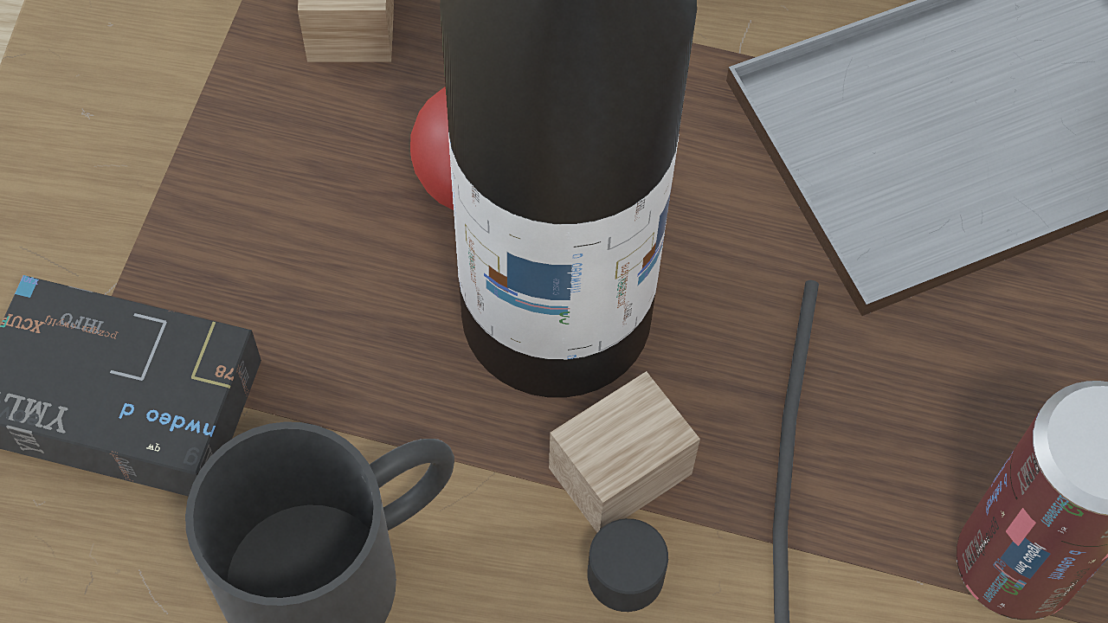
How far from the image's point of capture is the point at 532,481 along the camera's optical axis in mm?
755

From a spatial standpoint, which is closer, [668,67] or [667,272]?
[668,67]

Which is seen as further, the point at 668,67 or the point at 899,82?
the point at 899,82

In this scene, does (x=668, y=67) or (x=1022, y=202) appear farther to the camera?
(x=1022, y=202)

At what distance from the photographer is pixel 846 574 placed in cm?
73.7

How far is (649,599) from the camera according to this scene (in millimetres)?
721

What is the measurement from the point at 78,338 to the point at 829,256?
0.344 metres

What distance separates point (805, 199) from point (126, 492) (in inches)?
13.29

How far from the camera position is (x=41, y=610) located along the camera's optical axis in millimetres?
725

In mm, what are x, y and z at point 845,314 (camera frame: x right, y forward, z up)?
(135, 795, -1)

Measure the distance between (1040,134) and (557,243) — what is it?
1.016 ft

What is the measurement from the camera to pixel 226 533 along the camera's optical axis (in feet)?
2.336

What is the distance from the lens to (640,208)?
2.120ft

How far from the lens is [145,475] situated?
2.419 feet

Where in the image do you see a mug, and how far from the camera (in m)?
[304,523], 0.740 m

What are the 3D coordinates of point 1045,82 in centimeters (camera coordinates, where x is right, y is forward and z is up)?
(24.4, 85.3, 11.4)

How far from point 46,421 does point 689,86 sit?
347 millimetres

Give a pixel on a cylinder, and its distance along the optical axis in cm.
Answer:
(627, 565), 71.1 cm

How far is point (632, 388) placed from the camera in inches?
28.81
